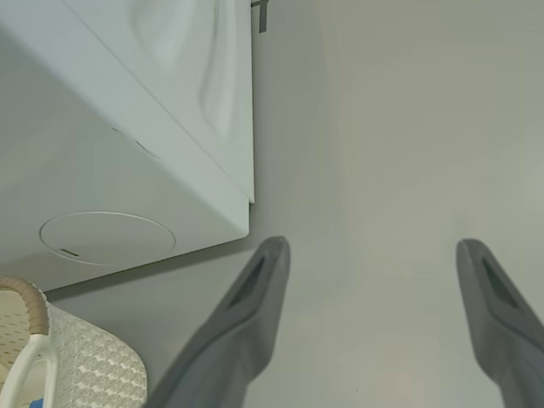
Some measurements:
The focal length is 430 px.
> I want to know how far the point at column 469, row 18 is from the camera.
54.1 centimetres
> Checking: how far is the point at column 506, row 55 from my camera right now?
48.1 centimetres
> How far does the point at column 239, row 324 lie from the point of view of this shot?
8.4 centimetres
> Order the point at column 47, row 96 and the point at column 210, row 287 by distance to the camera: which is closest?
the point at column 47, row 96
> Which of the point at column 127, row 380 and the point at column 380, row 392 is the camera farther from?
the point at column 127, row 380
